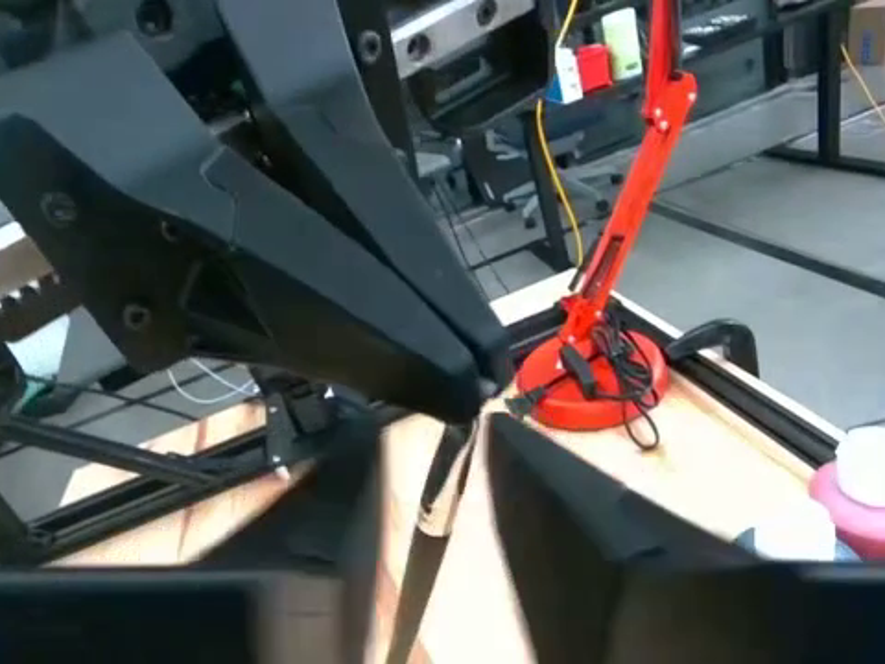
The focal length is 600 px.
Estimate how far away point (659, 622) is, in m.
0.052
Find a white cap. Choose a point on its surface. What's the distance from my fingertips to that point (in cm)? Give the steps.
Where the fingertips would meet: pixel (446, 433), depth ~ 10.9 cm
White cap: pixel (878, 452), depth ~ 25.1 cm
Ahead = object depth - fingertip depth = 25.1 - 10.9 = 14.2 cm
Right of the fingertips ~ 19.8 cm
Down from the fingertips ~ 3.3 cm
Straight-line distance = sqrt(ahead**2 + right**2 + down**2) = sqrt(14.2**2 + 19.8**2 + 3.3**2) = 24.6 cm
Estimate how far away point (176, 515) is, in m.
0.667
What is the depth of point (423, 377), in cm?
7.8
